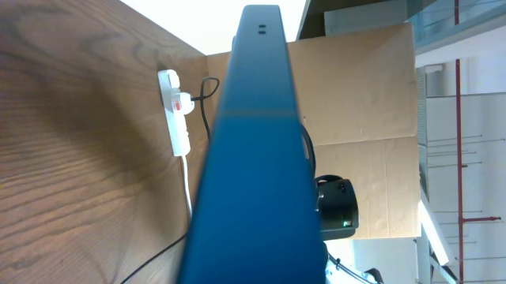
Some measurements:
Tip to tip, the cardboard box measures about 79.2 centimeters.
Side to side, the width of the cardboard box is about 36.9 centimeters.
The range from the camera to the cardboard box is 92.8 centimeters.
